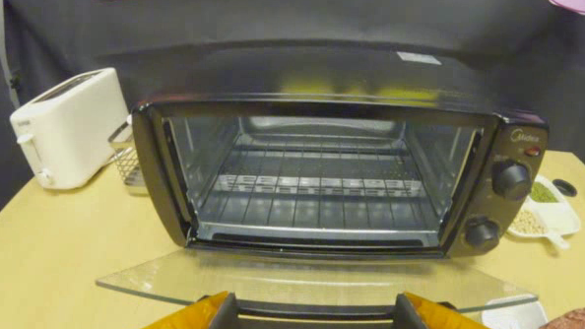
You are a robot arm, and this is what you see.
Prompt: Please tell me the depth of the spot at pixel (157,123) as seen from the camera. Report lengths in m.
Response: I'd estimate 0.232 meters.

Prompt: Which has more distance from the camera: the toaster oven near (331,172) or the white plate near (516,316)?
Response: The toaster oven is more distant.

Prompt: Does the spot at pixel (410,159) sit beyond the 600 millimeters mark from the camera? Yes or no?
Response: no

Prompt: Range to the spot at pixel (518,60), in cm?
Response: The spot at pixel (518,60) sits about 52.8 centimeters away.

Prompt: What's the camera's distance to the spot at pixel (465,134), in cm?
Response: It's roughly 24.0 centimeters from the lens.

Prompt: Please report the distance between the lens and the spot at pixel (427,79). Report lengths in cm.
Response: 27.2 centimeters from the camera.

